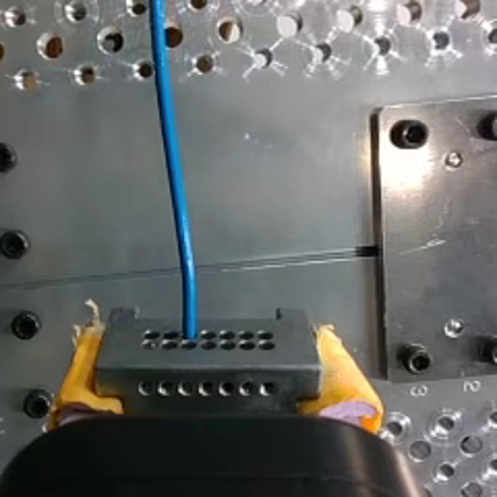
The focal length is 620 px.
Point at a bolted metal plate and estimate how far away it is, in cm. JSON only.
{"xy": [450, 239], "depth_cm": 22.2}
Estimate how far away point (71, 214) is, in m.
0.22
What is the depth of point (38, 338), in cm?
23.0
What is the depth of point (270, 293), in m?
0.23
